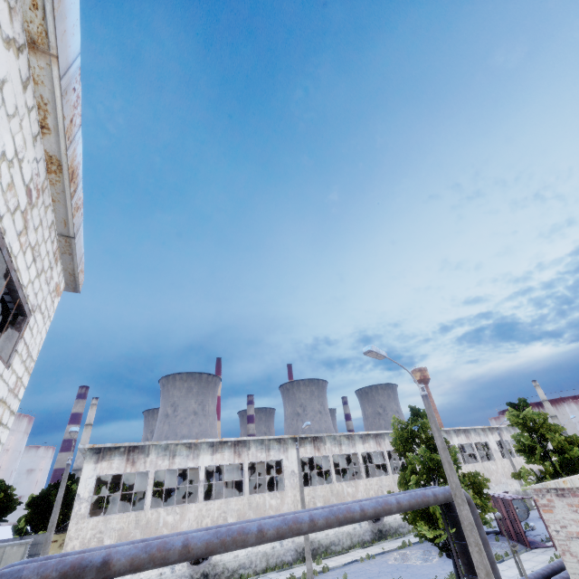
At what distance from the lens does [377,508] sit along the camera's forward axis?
10961 millimetres

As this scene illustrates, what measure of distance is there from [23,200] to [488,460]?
268ft

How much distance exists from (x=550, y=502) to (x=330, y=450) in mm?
22601

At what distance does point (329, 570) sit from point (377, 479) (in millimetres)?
12299

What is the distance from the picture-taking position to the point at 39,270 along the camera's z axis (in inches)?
207

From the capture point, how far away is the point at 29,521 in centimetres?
3628

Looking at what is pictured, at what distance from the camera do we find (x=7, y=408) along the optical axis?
5109mm

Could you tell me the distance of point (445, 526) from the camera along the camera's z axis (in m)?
13.4

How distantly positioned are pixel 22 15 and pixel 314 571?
31314 mm

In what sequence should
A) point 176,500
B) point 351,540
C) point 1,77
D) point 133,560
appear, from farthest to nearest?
point 176,500 → point 351,540 → point 133,560 → point 1,77

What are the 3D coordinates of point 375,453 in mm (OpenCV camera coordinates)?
(15575, 29600, 52188)

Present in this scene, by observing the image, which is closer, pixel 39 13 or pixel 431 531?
pixel 39 13

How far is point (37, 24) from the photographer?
10.7 feet

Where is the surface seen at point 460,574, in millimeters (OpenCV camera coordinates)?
(7400, 12347, 12562)

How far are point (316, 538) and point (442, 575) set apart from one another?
11692 millimetres

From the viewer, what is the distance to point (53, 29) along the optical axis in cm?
329

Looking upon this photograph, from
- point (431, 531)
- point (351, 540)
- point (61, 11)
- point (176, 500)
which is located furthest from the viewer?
point (176, 500)

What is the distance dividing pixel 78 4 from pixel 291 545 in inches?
1357

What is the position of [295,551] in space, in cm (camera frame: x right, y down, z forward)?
(52, 2314, 2558)

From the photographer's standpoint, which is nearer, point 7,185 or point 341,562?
point 7,185

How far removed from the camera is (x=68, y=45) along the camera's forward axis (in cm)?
371

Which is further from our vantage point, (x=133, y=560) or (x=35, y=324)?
(x=133, y=560)

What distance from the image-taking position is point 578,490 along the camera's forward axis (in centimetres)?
1162
